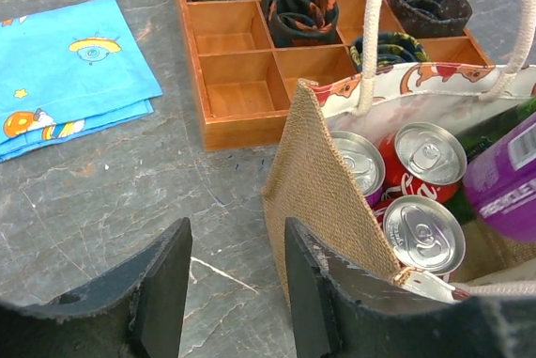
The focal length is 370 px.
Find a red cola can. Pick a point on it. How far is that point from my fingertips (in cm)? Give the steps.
Where the fingertips would meet: pixel (236, 226), depth ≈ 14.9 cm
Red cola can: pixel (425, 158), depth ≈ 25.7 cm
Ahead = object depth − fingertip depth = 25.7 − 14.9 = 10.8 cm
Right of the fingertips ≈ 13.2 cm
Down from the fingertips ≈ -3.4 cm
Total distance = √(ahead² + right² + down²) = √(10.8² + 13.2² + (-3.4)²) = 17.4 cm
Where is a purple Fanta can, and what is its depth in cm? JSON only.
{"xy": [500, 179], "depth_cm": 21.4}
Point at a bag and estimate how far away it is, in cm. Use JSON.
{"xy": [310, 188], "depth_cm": 23.9}
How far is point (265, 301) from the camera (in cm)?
31.0
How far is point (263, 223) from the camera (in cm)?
34.4
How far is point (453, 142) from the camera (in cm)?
26.7
